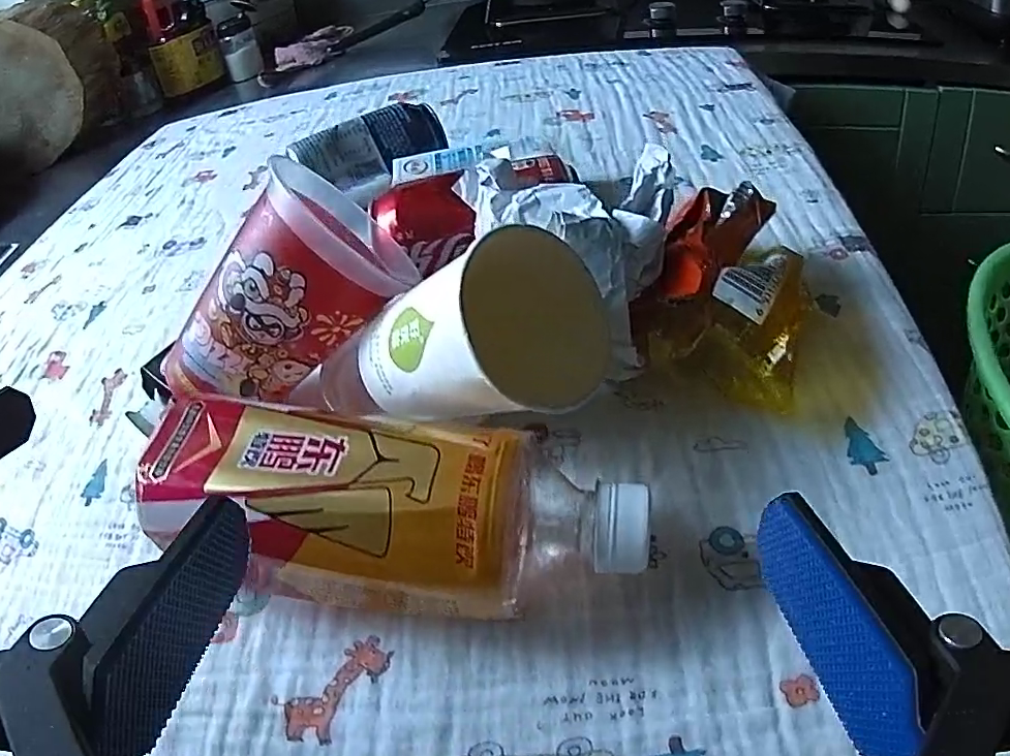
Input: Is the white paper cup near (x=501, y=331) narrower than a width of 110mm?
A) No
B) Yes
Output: B
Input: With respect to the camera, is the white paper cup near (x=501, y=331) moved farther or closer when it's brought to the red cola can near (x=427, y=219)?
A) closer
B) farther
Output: B
